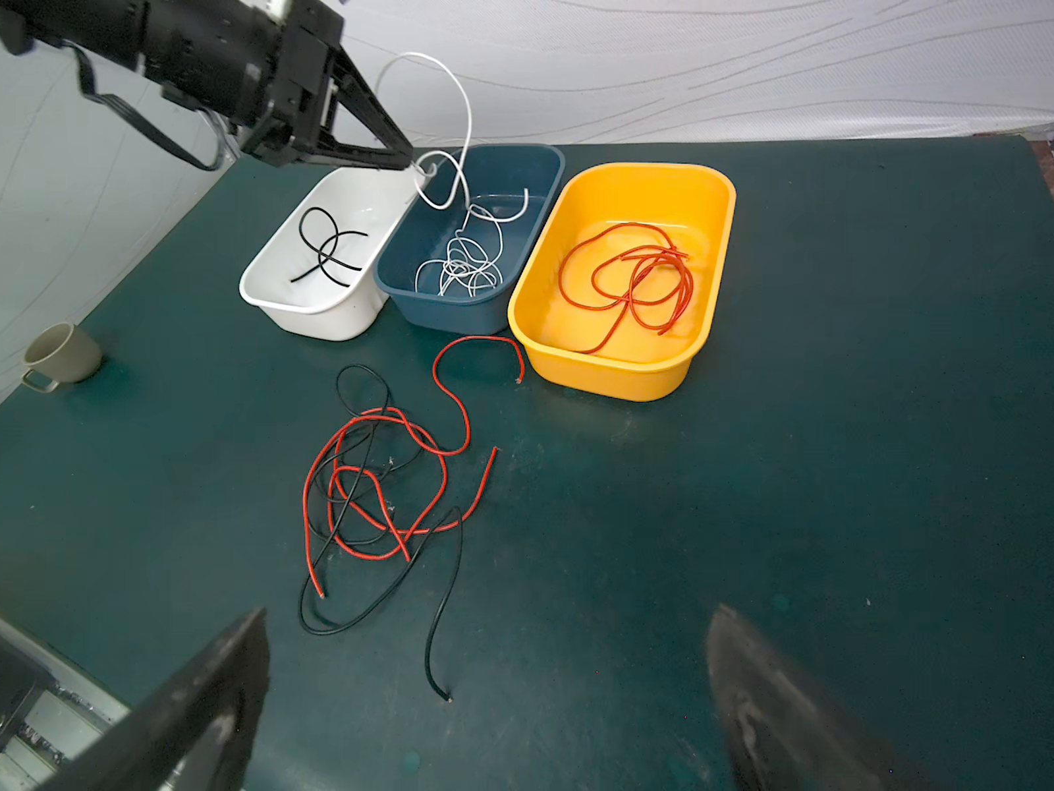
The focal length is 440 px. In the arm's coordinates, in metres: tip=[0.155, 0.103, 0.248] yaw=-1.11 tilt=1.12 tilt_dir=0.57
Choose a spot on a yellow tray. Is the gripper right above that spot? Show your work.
Yellow tray: pixel (621, 381)
Where the gripper would land: (567, 699)
Gap right in the picture ≈ 0.068 m
Gap up in the picture ≈ 0.196 m
Picture right, in the arm's axes = (cos(yaw), sin(yaw)) = (cos(-1.11), sin(-1.11)) = (0.445, -0.896)
Picture up, in the arm's axes = (-sin(yaw), cos(yaw)) = (0.896, 0.445)
Move = gap right · picture right + gap up · picture up = 0.068 · (0.445, -0.896) + 0.196 · (0.896, 0.445) = (0.206, 0.026) m
New position = tip + move = (0.155, 0.103) + (0.206, 0.026) = (0.361, 0.129) m
Length of the move = √(0.206² + 0.026²) = 0.208 m
Lined up (within 0.02 m)? 0.208 ≥ 0.02, so no
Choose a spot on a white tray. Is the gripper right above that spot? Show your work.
White tray: pixel (307, 319)
Where the gripper would land: (567, 699)
Gap right in the picture ≈ -0.236 m
Gap up in the picture ≈ 0.318 m
Picture right, in the arm's axes = (cos(yaw), sin(yaw)) = (cos(-1.11), sin(-1.11)) = (0.445, -0.896)
Picture up, in the arm's axes = (-sin(yaw), cos(yaw)) = (0.896, 0.445)
Move = gap right · picture right + gap up · picture up = -0.236 · (0.445, -0.896) + 0.318 · (0.896, 0.445) = (0.180, 0.353) m
New position = tip + move = (0.155, 0.103) + (0.180, 0.353) = (0.335, 0.456) m
Length of the move = √(0.180² + 0.353²) = 0.396 m
Lined up (within 0.02 m)? 0.396 ≥ 0.02, so no
